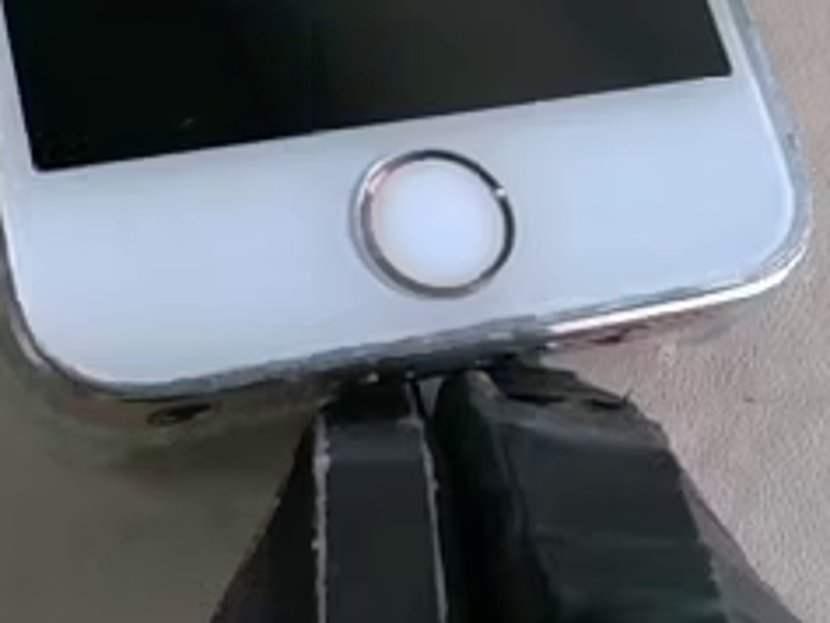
open gripper how much for the round home button (millimetres)? No need to be exact. Return JSON.
Answer:
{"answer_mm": 11}
Depth of the round home button from the viewer (millimetres)? No need to be exact. Return JSON.
Answer:
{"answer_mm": 95}
